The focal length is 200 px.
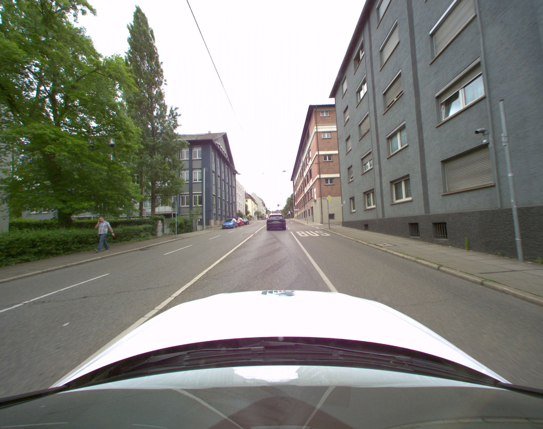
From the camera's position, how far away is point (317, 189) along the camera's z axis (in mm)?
32313

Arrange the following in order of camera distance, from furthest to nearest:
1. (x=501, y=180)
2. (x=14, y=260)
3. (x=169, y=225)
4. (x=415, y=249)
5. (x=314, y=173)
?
(x=314, y=173), (x=169, y=225), (x=14, y=260), (x=415, y=249), (x=501, y=180)

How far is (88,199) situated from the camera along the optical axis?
11902 millimetres

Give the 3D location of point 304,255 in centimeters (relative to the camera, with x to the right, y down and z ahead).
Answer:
(106, 153, 750)

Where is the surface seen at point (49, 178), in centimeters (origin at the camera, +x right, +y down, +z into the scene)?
(-1241, -188, 1115)

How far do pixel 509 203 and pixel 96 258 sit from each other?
15132 millimetres

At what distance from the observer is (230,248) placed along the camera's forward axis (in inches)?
385

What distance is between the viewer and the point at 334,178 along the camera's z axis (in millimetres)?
31741

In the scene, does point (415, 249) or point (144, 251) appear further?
point (144, 251)

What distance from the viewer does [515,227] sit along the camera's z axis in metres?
5.38

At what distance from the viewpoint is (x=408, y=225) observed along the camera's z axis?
9.95m

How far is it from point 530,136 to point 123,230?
749 inches

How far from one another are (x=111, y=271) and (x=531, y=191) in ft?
39.7

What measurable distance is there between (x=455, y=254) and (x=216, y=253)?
8461 mm

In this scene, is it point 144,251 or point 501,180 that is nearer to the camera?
point 501,180

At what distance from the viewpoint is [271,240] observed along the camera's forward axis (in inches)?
481

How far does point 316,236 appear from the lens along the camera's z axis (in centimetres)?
1347

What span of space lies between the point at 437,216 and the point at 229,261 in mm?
8195

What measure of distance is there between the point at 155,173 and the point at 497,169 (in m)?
21.3

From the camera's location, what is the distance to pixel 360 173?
15.5 metres

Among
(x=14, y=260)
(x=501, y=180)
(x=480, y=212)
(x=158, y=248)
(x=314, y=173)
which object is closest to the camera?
(x=501, y=180)

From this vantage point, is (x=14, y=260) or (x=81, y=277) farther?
(x=14, y=260)

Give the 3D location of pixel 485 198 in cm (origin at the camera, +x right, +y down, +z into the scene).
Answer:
(648, -44, 627)
